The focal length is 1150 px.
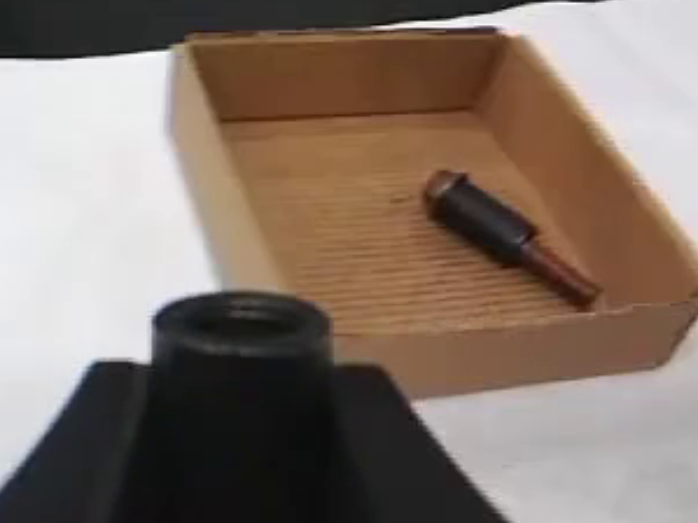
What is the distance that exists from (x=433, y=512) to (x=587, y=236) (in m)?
0.370

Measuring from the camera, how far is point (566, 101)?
0.460m

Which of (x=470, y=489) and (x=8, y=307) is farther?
(x=8, y=307)

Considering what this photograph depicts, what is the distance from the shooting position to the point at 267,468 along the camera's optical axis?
0.334ft

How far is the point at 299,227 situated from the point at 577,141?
114 mm

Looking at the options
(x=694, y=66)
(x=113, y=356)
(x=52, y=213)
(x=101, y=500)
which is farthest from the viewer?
(x=694, y=66)

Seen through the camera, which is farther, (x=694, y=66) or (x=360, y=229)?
(x=694, y=66)

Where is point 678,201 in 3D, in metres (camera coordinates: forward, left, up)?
(0.498, -0.135, 0.026)

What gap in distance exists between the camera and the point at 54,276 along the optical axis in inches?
15.05

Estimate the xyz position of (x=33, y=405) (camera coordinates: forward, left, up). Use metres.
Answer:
(0.344, 0.094, -0.043)

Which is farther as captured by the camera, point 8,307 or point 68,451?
point 8,307

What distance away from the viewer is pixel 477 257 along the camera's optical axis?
43.8 cm

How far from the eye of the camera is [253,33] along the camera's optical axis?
0.452 meters

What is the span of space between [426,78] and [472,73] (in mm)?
22

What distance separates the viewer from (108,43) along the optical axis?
0.494 meters

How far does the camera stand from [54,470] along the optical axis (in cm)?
9.2

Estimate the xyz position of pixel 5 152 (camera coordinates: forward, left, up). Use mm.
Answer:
(421, 128, 40)

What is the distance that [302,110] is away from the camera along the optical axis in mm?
475

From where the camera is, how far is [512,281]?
43.3 cm

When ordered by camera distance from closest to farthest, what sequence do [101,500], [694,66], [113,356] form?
[101,500] < [113,356] < [694,66]

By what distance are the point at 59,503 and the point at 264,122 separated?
1.283 ft

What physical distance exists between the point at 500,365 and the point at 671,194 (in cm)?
15.6
